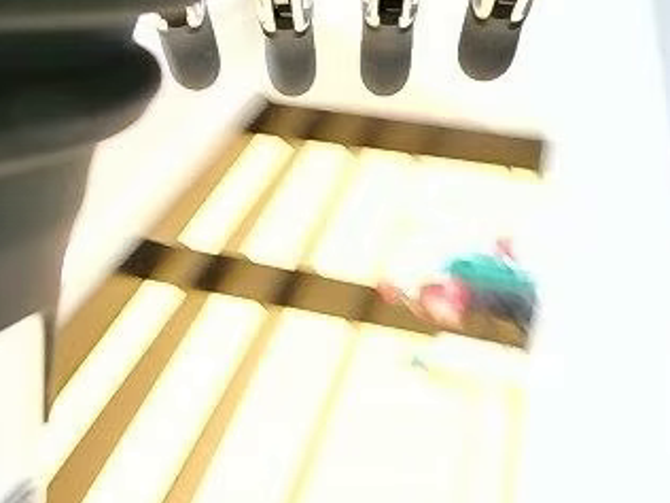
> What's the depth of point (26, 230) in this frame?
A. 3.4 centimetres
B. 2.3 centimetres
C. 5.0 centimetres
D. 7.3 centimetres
D
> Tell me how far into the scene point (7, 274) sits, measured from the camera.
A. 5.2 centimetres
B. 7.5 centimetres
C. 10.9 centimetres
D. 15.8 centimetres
B
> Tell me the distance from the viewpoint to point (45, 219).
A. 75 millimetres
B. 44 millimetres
A
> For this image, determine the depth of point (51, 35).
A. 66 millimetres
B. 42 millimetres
A
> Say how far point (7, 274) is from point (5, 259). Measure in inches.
0.1 inches.
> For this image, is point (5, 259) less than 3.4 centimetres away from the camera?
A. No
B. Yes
A
